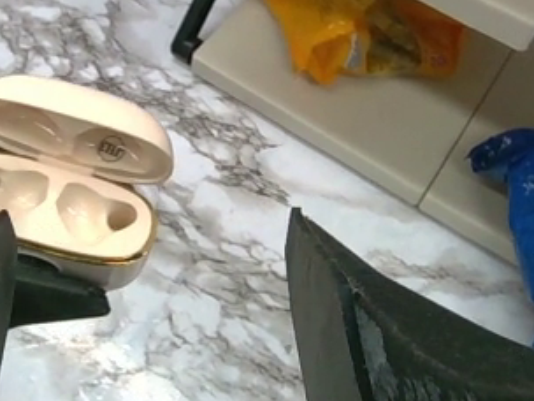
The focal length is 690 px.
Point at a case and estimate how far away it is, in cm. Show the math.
Position in the image: (71, 203)
Opposite edges: (29, 254), (90, 89)
Size in the image = sqrt((90 - 29)^2 + (254 - 89)^2) = 176 px
Real size ≈ 4.2 cm
Distance from the camera = focal length * real size / size in the image = 690 * 4.2 / 176 = 16.5 cm
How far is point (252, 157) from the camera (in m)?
0.597
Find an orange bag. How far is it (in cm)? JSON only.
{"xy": [348, 18], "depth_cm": 53.8}
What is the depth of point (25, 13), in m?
0.677
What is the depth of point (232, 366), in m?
0.510
